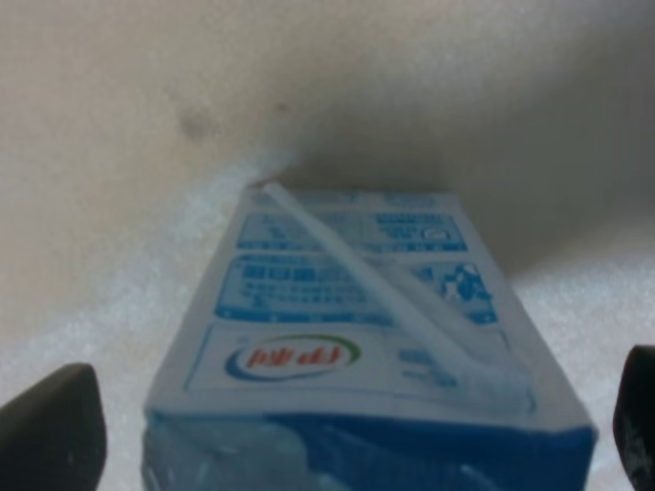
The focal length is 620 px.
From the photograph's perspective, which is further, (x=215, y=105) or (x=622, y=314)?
(x=622, y=314)

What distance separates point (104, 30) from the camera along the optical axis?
0.173m

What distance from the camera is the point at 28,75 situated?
178 millimetres

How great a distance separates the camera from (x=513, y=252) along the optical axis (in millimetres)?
197

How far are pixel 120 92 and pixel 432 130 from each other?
9.0cm

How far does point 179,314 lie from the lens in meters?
0.207

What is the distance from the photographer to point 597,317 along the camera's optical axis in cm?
20.6

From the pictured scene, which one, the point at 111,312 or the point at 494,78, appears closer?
the point at 494,78

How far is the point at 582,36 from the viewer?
6.76 inches

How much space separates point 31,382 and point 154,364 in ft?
0.143

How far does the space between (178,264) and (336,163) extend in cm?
6.1

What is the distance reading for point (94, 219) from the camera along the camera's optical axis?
0.639 feet

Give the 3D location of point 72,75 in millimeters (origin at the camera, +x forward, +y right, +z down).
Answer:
(178, -72, -47)

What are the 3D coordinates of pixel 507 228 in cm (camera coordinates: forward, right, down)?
(19.4, 5.6, -0.4)

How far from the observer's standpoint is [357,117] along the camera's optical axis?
18.1cm

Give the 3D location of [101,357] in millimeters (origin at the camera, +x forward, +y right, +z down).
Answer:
(214, -77, 39)

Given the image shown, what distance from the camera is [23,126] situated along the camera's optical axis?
18.4 centimetres

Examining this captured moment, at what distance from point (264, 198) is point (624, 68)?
10.6 cm

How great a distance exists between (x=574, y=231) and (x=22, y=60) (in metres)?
0.170
